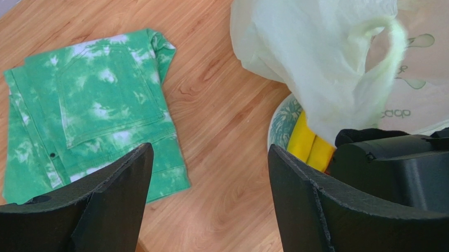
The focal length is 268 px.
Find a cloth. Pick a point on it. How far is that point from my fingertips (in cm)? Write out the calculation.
Where the fingertips would meet: at (210, 152), depth ≈ 14.9 cm
Cloth: at (100, 103), depth ≈ 43.2 cm
Forward = object depth − fingertip depth = 43.2 − 14.9 = 28.3 cm
Right of the fingertips ≈ -18.0 cm
Down from the fingertips ≈ -4.3 cm
Total distance = √(forward² + right² + down²) = √(28.3² + (-18.0)² + (-4.3)²) = 33.8 cm
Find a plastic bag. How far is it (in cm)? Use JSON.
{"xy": [327, 36], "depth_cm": 31.2}
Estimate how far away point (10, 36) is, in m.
0.479
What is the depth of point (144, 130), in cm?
43.4
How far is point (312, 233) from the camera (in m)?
0.084
